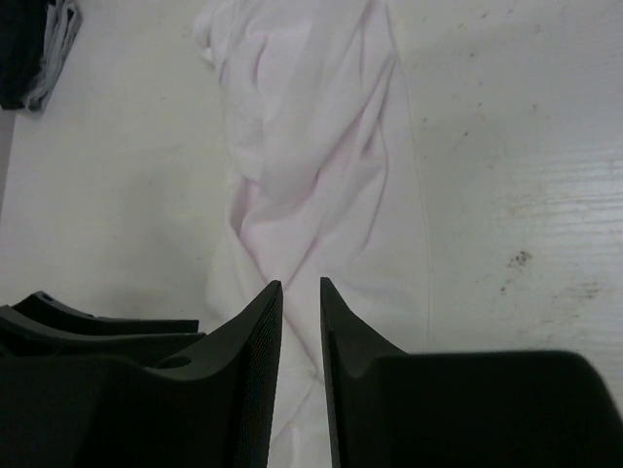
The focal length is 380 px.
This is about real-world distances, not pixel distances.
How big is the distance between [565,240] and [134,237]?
14.24 inches

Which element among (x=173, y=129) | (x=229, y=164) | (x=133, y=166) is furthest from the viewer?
(x=133, y=166)

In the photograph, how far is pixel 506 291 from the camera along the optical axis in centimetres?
19.5

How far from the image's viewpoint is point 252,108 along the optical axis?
31.3cm

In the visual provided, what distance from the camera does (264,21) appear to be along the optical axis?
0.319 metres

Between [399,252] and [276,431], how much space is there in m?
0.150

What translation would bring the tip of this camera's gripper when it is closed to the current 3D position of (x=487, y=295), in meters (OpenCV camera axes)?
(0.096, 0.011, 0.051)

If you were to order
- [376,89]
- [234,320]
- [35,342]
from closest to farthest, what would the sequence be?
1. [234,320]
2. [35,342]
3. [376,89]

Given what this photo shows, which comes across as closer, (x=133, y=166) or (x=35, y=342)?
(x=35, y=342)

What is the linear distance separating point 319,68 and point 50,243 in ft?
1.391

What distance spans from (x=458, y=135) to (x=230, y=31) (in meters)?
0.236

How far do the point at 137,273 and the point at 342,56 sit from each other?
0.893 ft

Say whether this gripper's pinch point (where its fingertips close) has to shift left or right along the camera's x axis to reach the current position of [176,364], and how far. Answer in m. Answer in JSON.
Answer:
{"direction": "left", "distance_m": 0.021}

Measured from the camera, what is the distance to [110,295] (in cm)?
39.5

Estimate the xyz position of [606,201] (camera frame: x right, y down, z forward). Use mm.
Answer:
(137, -17, 177)

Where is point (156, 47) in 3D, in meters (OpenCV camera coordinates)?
(-0.168, -0.204, 0.406)

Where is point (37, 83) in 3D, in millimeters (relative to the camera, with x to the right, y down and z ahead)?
(-391, -218, 536)

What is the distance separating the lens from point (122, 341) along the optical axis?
8.73 inches

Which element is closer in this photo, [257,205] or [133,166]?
[257,205]

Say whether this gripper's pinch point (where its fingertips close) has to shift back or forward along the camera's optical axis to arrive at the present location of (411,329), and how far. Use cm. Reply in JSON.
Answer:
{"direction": "forward", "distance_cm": 7.1}

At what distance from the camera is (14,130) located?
1.994ft

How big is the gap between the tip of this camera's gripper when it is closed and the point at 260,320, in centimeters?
4.3

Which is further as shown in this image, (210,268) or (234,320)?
(210,268)

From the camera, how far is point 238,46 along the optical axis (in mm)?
332

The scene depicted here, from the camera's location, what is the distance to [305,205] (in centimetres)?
27.2

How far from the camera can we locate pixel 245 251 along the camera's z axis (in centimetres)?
29.7

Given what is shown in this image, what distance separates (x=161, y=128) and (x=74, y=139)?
0.612 ft
